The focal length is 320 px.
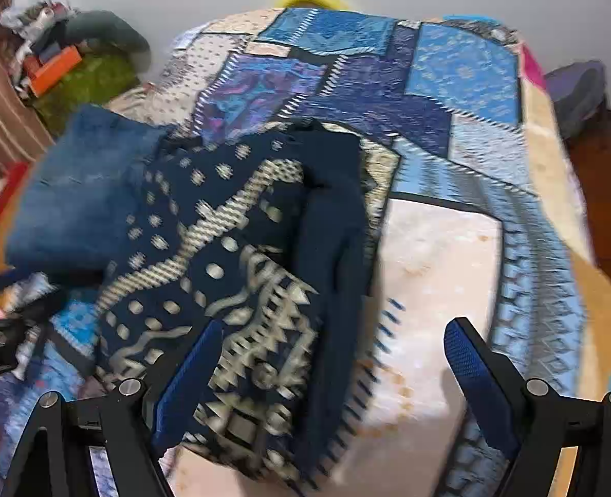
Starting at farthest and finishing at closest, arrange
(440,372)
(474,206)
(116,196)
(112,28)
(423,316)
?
(112,28), (116,196), (474,206), (423,316), (440,372)

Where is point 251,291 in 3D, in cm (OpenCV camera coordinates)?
(-3.1, 2.5, 17.8)

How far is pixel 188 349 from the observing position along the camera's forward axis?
91 mm

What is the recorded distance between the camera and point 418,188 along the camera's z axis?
9.54 inches

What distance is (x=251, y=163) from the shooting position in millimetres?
206

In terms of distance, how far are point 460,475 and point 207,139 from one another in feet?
1.66

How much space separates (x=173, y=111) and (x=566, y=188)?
0.65 meters

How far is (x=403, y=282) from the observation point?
211 mm

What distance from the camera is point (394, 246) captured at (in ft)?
0.75

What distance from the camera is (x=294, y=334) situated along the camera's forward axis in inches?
6.34

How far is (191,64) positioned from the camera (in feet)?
1.66

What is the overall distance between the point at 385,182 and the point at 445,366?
15.5 centimetres

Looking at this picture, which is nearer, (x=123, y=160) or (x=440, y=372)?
(x=440, y=372)

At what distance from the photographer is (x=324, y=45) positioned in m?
0.50

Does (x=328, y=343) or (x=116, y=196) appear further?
(x=116, y=196)

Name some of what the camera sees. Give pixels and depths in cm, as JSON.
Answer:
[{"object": "navy garment", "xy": [243, 269], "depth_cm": 18.5}, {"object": "bedspread", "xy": [443, 259], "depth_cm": 20.7}, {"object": "jeans", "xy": [84, 192], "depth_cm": 33.1}]

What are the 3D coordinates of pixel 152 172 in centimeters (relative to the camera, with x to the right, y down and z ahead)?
(-12.9, -6.2, 23.9)

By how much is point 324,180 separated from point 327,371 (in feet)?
0.41
